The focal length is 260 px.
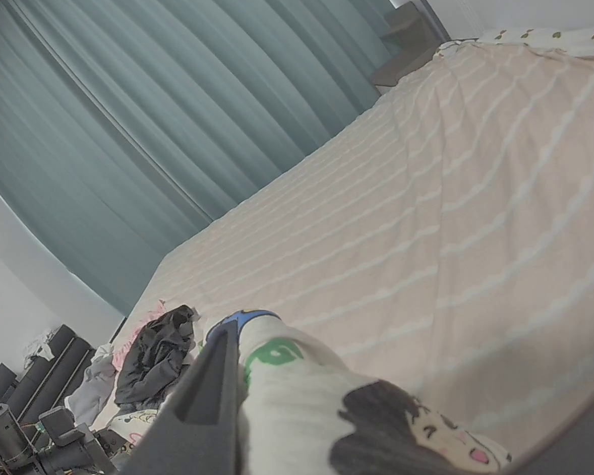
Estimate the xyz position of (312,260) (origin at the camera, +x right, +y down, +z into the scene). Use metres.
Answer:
(0.036, 0.053, 0.611)

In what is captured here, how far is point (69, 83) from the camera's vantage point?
107.5cm

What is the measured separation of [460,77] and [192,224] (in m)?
1.70

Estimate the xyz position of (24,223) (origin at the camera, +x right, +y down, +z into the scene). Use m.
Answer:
(-2.597, -0.007, 1.670)

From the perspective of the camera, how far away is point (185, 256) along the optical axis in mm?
1278

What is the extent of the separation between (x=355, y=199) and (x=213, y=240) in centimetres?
74.8

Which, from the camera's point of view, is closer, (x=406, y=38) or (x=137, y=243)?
(x=406, y=38)

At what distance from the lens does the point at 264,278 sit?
0.69 meters

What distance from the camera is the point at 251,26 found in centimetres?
107.0

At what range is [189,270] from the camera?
42.94 inches

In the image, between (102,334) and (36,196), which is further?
(102,334)

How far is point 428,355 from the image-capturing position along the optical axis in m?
0.30

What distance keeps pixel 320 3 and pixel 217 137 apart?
3.146 ft

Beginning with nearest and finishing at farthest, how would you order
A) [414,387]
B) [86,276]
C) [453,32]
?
[414,387], [453,32], [86,276]

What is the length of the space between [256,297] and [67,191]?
6.540ft

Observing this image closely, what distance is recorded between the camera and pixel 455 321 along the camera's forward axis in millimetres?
305

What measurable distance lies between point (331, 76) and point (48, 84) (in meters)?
1.91

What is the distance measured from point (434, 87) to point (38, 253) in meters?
3.08

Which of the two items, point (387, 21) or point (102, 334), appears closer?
point (387, 21)

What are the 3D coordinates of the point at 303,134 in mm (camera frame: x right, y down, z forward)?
(51, -585, 1436)

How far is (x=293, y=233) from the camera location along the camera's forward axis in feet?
2.50

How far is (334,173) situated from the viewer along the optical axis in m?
0.86

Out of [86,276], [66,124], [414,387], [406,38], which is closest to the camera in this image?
[414,387]
